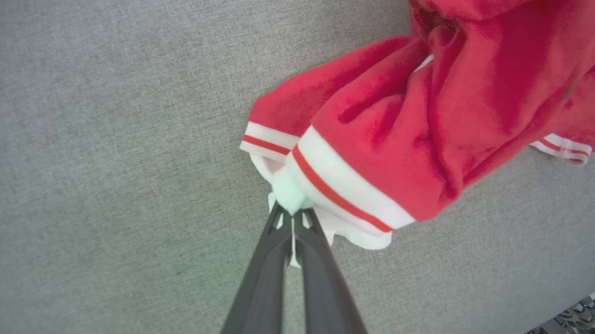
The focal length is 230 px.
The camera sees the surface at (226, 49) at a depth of 125 millimetres.
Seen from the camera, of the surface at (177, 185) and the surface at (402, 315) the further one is the surface at (402, 315).
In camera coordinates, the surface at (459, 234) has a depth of 143 millimetres.
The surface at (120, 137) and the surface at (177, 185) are 40 millimetres apart.
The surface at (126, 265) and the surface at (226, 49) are 132 millimetres apart.
